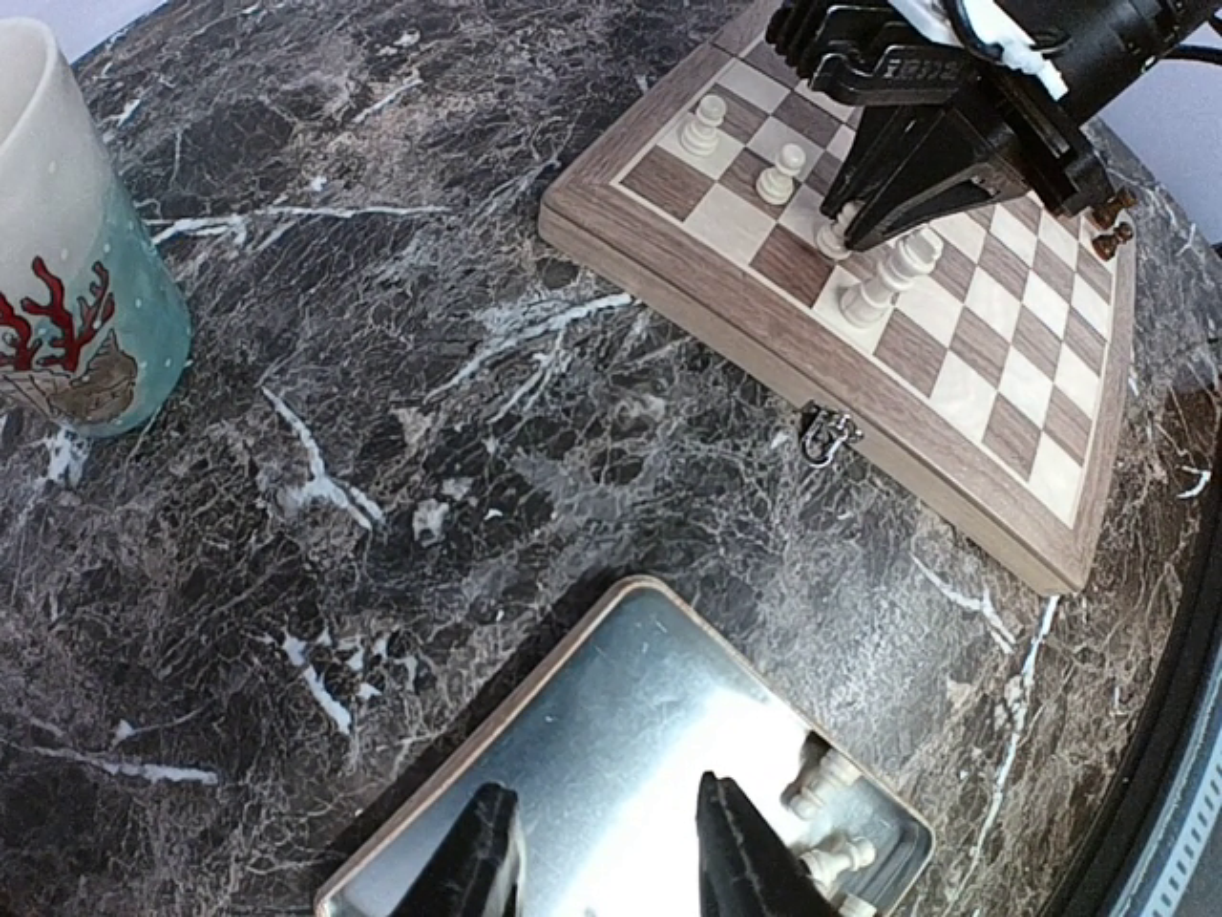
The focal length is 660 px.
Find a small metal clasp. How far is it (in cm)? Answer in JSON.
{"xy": [829, 430], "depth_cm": 25.2}
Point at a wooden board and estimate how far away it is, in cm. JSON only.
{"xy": [982, 392], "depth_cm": 24.9}
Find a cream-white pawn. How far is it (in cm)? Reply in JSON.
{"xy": [774, 186], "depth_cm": 25.0}
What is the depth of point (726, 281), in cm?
24.2
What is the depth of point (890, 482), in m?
0.257
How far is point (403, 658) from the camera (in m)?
0.209
